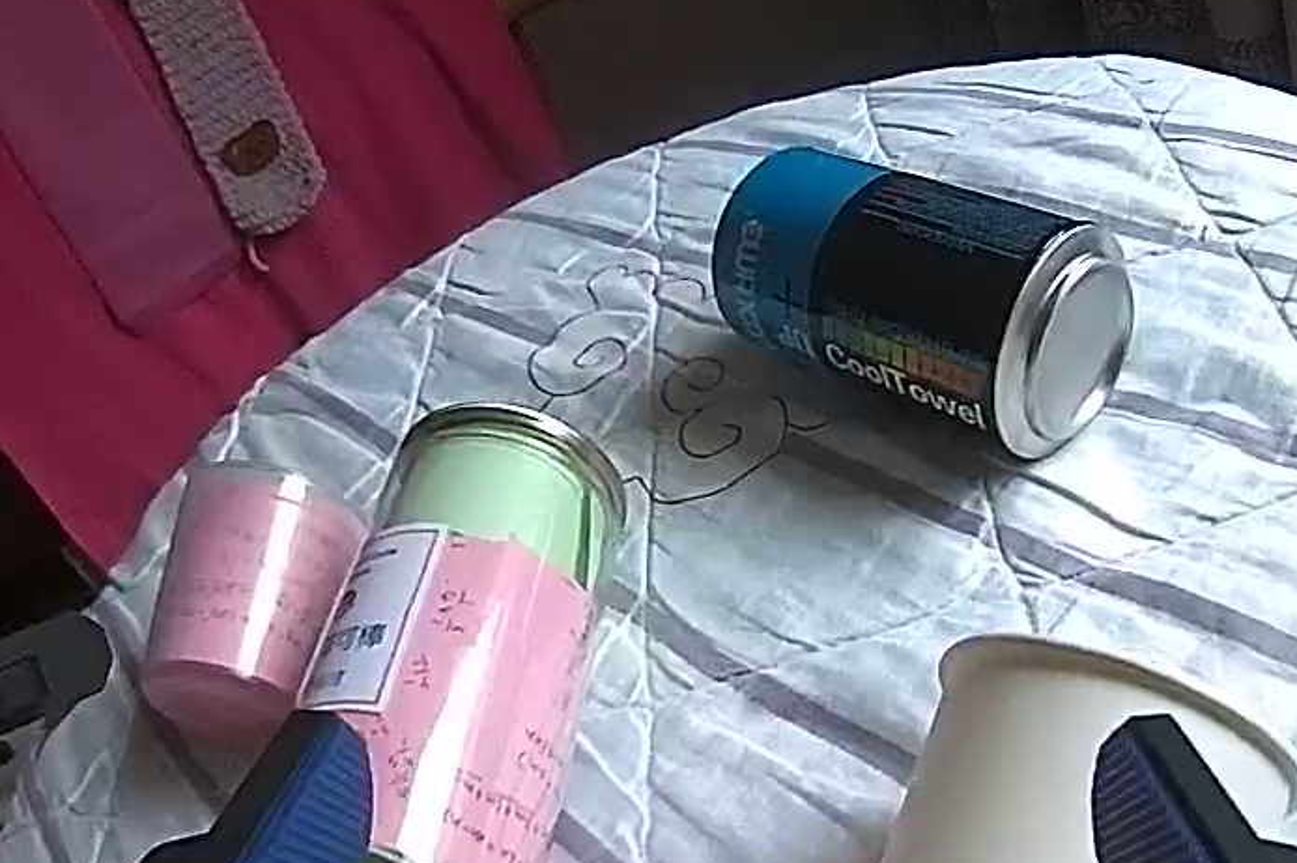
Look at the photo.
With respect to the blue-black can located at x=914, y=299, the small pink container located at x=242, y=583 is positioned to the left in the frame.
If the robot picked up the blue-black can located at x=914, y=299, it would carry it to the pink-and-green tall can located at x=479, y=679 by moving it to the left in the frame.
Vertical direction in the photo, the pink-and-green tall can located at x=479, y=679 to the blue-black can located at x=914, y=299: up.
In image terms, the vertical direction the blue-black can located at x=914, y=299 must move to reach the small pink container located at x=242, y=583 is down.
